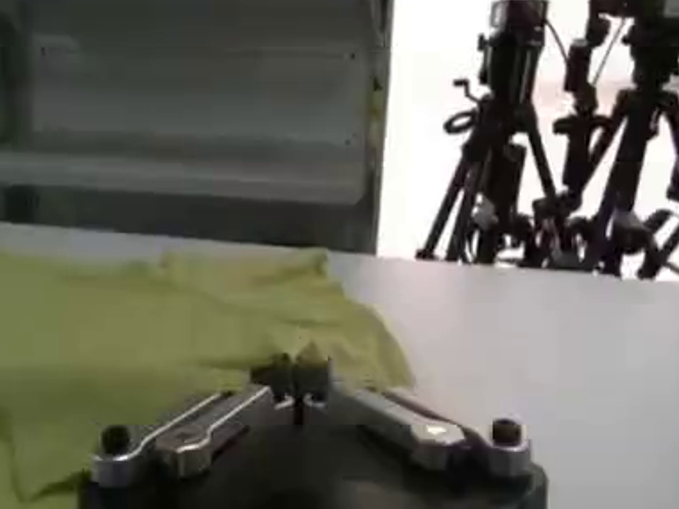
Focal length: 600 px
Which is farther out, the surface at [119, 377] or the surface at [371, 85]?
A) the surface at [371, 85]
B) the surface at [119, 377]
A)

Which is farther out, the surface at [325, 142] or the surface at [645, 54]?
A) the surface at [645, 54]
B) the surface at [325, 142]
B)

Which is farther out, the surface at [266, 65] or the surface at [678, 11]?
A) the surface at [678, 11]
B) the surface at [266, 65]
B)

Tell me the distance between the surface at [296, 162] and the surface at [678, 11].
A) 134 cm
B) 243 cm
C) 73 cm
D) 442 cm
C)

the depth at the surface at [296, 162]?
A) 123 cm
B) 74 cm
A)

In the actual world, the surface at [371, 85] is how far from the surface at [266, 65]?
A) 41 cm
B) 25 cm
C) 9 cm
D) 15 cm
B)

